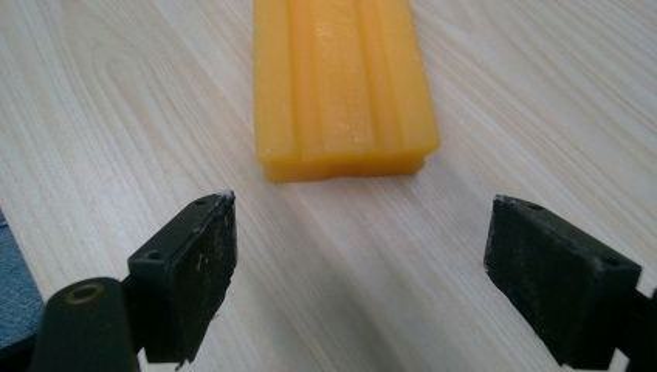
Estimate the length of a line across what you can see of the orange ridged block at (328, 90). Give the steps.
Real span ~ 7.0 cm
Opposite edges: (254, 90), (428, 90)
Span in the image = 428 - 254 = 174 px
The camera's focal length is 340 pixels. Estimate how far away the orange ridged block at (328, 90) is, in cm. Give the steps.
Depth = focal length * real span / span in the image = 340 * 7.0 / 174 = 13.7 cm
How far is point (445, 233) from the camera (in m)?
0.149
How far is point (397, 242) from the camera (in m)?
0.147
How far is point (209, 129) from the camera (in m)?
0.162
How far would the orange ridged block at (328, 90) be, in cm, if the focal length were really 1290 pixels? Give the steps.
Depth = focal length * real span / span in the image = 1290 * 7.0 / 174 = 51.9 cm
